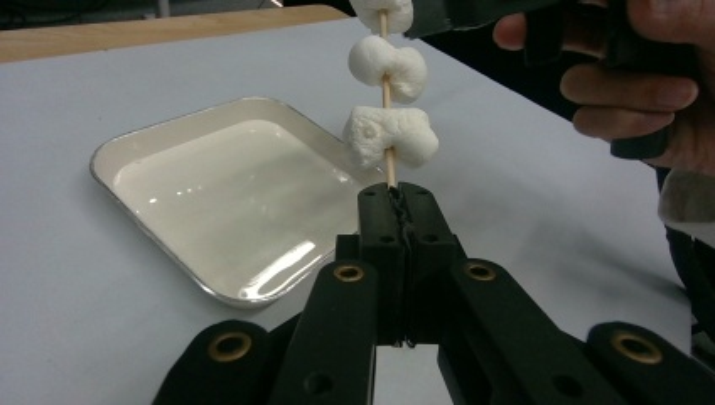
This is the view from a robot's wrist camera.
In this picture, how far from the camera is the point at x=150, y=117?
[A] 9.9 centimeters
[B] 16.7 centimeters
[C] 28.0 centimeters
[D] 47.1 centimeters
C
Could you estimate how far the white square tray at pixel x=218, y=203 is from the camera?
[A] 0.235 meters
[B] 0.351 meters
A
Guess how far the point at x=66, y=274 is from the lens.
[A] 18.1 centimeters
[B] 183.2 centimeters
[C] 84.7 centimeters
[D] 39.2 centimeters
A
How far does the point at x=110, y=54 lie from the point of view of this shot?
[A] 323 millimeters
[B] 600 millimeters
A
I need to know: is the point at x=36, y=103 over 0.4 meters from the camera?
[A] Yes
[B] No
B
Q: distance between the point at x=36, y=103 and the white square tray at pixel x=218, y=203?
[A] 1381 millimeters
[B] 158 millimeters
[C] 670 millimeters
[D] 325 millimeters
B
